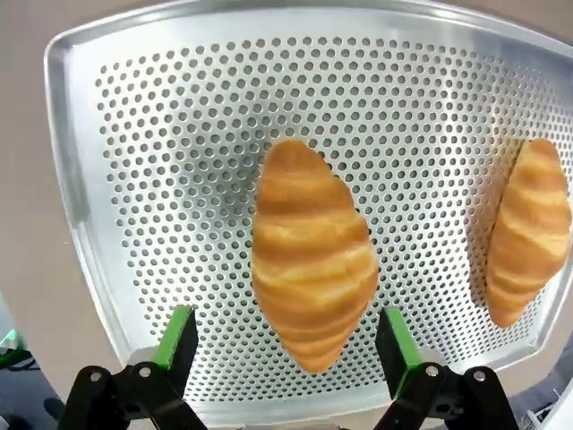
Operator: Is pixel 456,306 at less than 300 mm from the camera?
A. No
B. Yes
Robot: B.
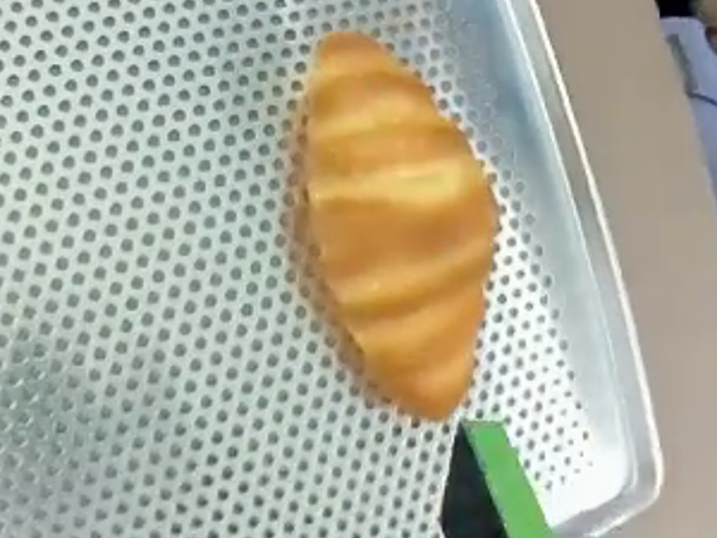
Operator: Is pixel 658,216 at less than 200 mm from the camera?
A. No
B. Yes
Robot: A.
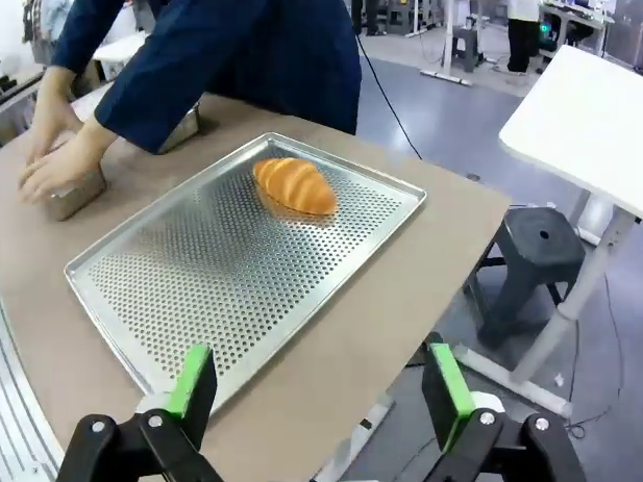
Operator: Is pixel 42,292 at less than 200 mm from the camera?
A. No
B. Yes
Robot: A.
